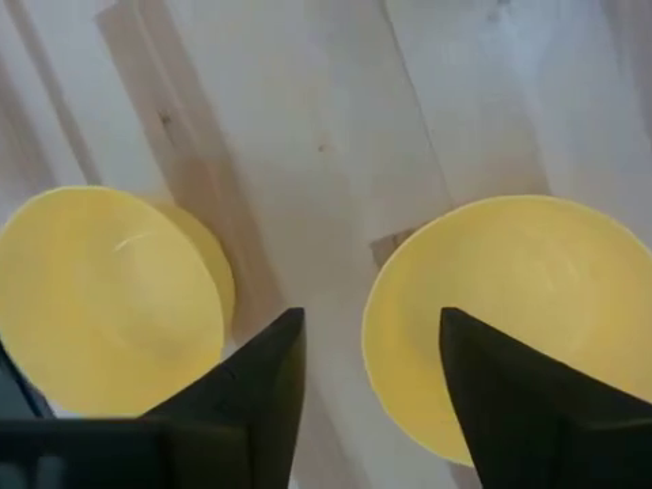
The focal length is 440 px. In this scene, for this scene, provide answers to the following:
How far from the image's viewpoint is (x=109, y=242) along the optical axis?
9.25 inches

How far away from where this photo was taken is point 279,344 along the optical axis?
0.08 meters

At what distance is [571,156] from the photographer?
0.626 feet

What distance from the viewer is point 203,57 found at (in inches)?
8.30

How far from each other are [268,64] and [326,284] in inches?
4.33

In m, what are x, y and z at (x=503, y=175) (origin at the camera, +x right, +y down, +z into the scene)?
(0.080, -0.031, 0.198)

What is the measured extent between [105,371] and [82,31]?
17.3 centimetres

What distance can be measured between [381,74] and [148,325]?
0.18 meters

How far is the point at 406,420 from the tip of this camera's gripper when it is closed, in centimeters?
9.9

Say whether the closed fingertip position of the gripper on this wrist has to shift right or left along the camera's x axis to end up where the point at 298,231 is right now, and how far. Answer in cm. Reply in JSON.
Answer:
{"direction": "left", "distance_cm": 2.5}

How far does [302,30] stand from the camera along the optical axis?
20.0cm

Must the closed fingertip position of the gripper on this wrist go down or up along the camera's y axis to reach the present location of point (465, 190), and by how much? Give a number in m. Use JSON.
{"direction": "up", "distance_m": 0.044}

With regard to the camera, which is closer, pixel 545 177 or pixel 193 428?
pixel 193 428

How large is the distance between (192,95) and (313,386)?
0.536ft

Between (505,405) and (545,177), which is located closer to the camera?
(505,405)

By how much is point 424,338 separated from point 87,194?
16.8 centimetres

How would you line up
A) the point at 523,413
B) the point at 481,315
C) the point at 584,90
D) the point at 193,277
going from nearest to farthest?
the point at 523,413 < the point at 584,90 < the point at 481,315 < the point at 193,277

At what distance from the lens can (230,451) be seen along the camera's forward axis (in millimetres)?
51

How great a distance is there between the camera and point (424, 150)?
0.662 ft

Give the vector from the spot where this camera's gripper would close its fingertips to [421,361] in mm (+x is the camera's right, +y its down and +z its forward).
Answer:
(35, 38, 103)

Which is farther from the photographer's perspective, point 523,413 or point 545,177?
point 545,177

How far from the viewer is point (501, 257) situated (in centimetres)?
20.4

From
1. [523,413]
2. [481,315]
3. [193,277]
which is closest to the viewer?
[523,413]

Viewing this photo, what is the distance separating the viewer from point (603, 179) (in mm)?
190

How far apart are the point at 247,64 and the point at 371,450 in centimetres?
21.1

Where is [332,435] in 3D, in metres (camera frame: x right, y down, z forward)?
(0.003, 0.107, 0.245)

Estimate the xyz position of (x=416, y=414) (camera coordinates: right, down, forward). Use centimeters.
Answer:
(4.0, 7.5, 19.1)
